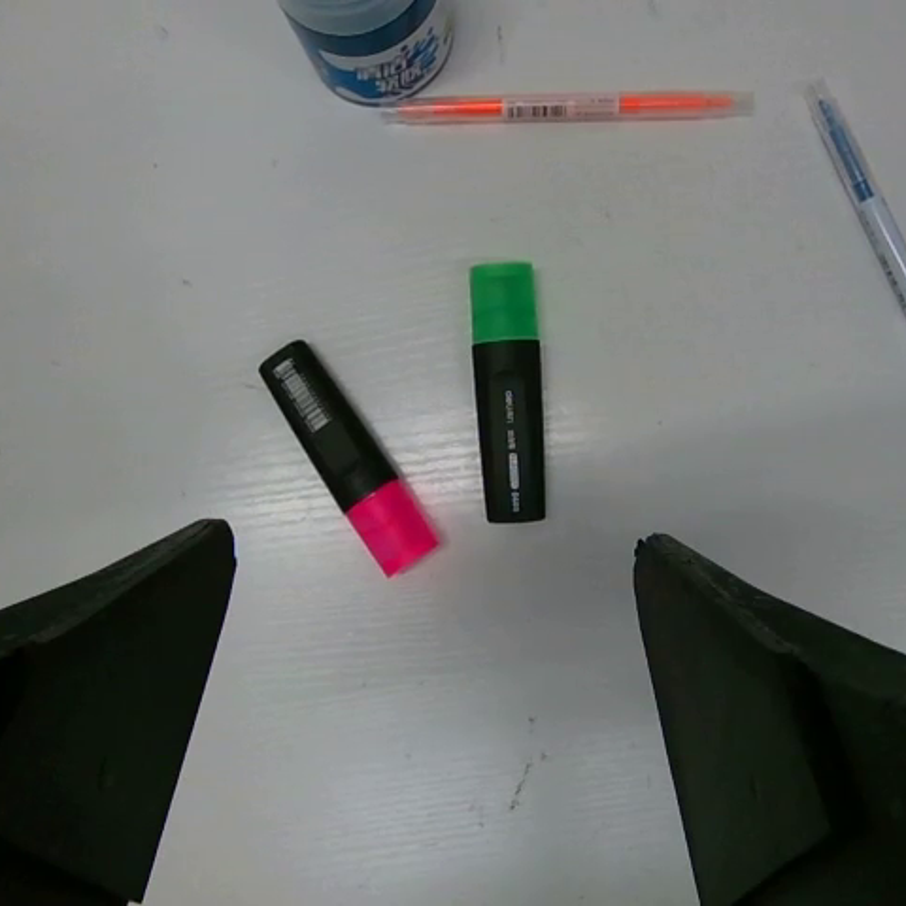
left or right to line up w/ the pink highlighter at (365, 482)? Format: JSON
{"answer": "left"}

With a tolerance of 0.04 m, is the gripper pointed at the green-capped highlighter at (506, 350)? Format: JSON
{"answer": false}

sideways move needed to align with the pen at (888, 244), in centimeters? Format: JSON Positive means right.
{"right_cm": 17.4}

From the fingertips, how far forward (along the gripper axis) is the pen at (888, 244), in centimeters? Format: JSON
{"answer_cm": 17.0}

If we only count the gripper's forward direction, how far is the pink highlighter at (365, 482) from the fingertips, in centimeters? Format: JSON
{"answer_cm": 10.1}

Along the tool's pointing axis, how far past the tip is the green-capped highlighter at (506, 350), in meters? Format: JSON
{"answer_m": 0.139}

